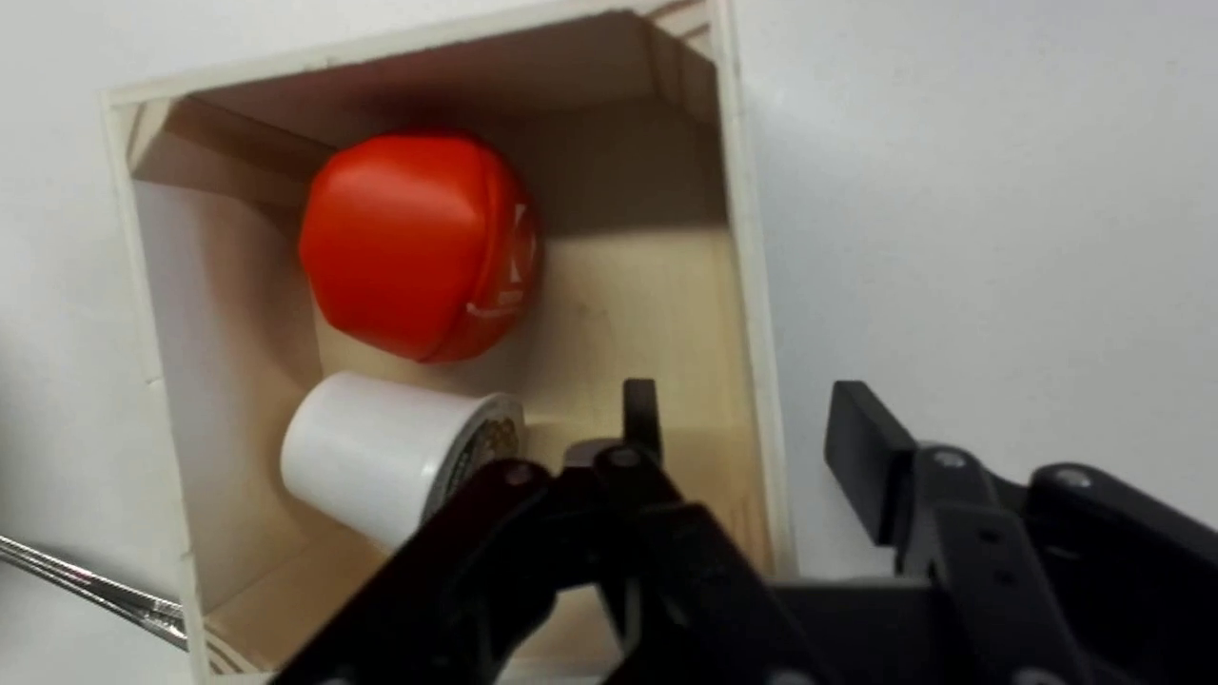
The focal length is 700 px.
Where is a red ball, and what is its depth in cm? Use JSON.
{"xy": [408, 247], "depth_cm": 15.2}
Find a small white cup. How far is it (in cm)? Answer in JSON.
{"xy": [371, 448], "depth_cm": 16.0}
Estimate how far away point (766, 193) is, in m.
0.185
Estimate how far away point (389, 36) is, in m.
0.135
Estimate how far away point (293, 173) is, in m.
0.191
